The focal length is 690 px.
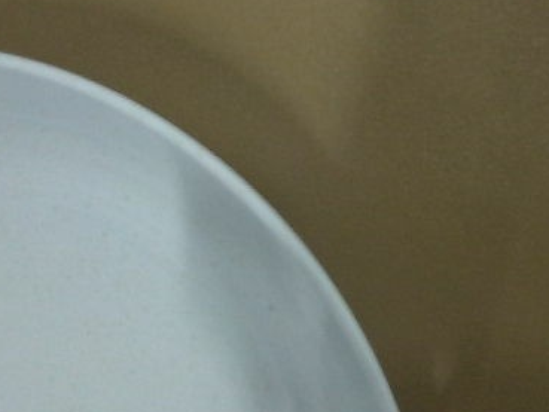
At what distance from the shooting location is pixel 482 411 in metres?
0.162

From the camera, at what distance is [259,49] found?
6.35 inches

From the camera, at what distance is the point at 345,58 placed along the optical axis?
0.513 feet

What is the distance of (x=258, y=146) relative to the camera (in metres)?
0.166

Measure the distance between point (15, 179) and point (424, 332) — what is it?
0.105 metres

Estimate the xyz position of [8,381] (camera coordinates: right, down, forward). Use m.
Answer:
(-0.068, 0.044, 0.185)

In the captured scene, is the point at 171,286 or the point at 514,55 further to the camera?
the point at 171,286

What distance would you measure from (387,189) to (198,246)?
46 millimetres

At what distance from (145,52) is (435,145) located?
2.91 inches

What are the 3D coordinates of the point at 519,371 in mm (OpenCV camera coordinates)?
(56, 38, 158)

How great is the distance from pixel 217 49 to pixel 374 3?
0.128 feet

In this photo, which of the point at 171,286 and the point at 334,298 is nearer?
the point at 334,298

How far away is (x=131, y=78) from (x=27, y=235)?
0.153 ft

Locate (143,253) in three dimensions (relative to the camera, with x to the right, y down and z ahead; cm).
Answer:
(-3.1, 1.1, 16.9)

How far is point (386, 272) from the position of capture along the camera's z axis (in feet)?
0.533

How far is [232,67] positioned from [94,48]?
0.037 meters

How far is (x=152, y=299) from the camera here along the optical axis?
171 millimetres

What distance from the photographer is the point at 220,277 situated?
163 millimetres

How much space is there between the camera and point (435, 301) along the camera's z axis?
0.527ft

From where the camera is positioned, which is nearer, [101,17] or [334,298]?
[334,298]

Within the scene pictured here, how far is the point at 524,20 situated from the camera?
14.4cm
